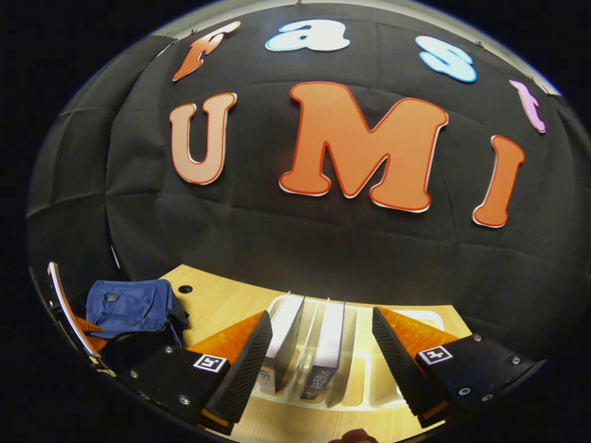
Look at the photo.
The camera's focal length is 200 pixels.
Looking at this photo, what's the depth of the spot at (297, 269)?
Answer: 58 centimeters
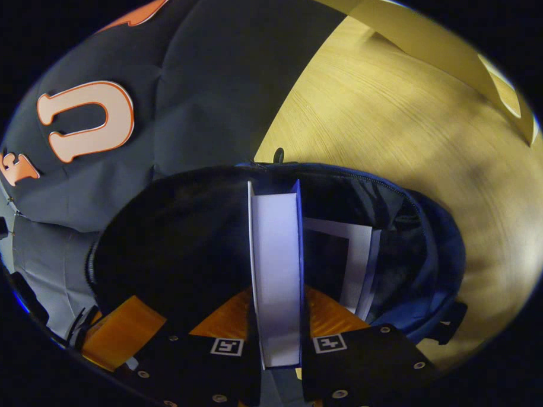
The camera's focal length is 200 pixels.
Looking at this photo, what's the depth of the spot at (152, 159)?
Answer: 50 centimeters
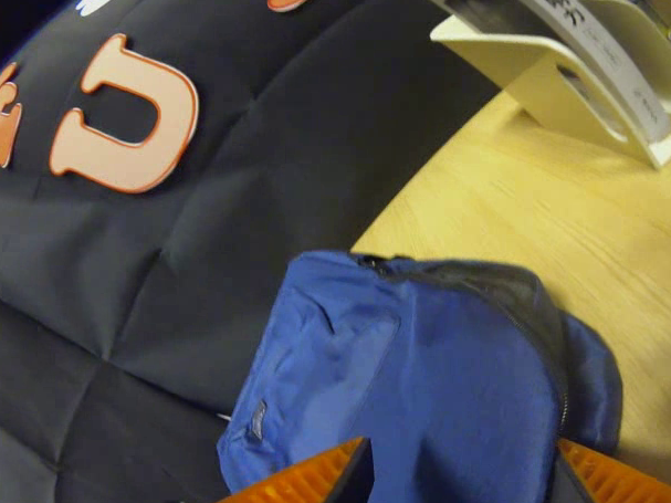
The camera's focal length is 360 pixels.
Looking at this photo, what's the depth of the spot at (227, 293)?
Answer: 71 centimeters
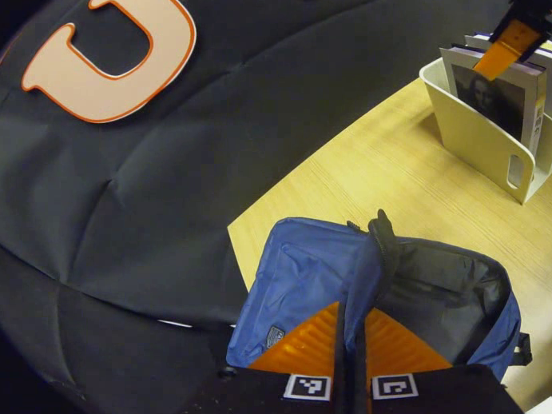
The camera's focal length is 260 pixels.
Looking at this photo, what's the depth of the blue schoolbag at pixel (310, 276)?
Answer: 34 centimeters
